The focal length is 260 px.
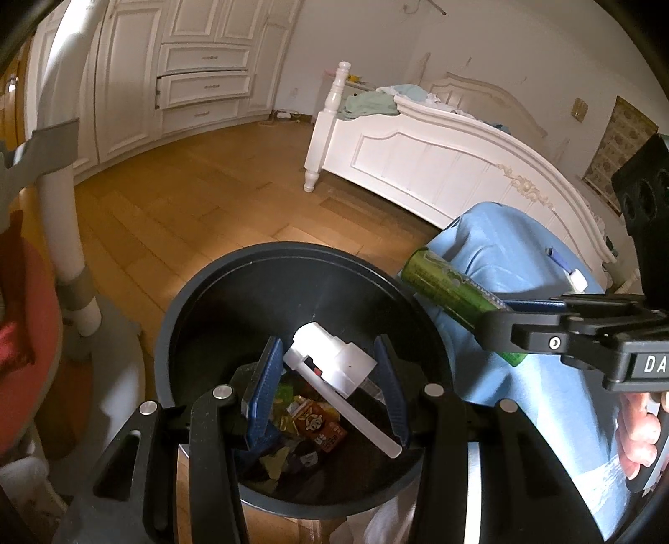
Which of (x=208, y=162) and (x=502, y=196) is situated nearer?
(x=502, y=196)

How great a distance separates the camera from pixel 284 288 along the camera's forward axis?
0.30 meters

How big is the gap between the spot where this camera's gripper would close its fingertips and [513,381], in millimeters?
128

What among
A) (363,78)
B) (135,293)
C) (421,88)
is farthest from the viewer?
(363,78)

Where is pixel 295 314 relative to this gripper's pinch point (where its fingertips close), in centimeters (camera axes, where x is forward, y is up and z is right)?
(20.2, -1.0, -4.4)

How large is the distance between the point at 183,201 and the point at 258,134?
110.0 centimetres

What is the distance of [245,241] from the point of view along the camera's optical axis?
0.94 meters

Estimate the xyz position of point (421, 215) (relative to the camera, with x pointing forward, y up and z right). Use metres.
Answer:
(1.122, 0.303, 0.426)

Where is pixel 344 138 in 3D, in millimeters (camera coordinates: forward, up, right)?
(1061, 652, 68)

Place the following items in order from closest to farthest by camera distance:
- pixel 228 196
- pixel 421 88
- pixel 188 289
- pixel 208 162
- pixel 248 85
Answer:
1. pixel 188 289
2. pixel 421 88
3. pixel 228 196
4. pixel 208 162
5. pixel 248 85

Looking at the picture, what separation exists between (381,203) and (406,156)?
421mm

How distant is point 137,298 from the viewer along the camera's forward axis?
0.65 m

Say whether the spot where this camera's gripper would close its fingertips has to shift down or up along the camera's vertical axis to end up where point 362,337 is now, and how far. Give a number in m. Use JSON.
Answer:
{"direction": "down", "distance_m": 0.038}

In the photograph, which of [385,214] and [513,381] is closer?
[513,381]

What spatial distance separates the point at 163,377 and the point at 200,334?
0.262 ft

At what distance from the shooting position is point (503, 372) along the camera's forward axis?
139 millimetres

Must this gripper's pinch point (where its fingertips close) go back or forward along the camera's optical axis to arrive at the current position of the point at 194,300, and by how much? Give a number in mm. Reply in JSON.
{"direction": "forward", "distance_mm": 83}

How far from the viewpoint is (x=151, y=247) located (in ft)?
2.64

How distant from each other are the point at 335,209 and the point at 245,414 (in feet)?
4.02

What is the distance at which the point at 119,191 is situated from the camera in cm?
97.4

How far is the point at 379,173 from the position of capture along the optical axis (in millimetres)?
1094

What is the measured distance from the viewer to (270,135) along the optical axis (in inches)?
71.61

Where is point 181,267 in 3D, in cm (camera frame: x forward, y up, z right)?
(78.3, 4.5, -50.9)

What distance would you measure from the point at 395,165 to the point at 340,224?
37.2 cm

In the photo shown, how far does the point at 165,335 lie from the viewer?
0.569 ft

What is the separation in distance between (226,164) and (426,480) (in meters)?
1.62

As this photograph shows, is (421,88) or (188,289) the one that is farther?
(421,88)
